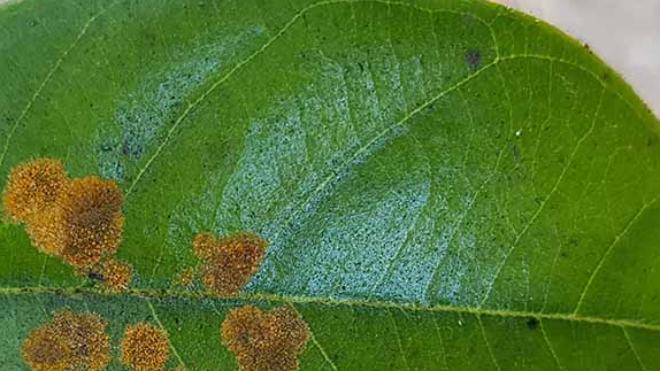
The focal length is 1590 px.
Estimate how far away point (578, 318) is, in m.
0.127
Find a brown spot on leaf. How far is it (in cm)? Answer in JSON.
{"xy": [66, 211], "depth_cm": 12.3}
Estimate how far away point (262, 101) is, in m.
0.124
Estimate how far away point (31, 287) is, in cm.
12.6
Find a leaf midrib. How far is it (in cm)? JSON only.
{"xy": [160, 294], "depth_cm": 12.6}
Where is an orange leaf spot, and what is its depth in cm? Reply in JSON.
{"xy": [265, 342], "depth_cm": 12.5}
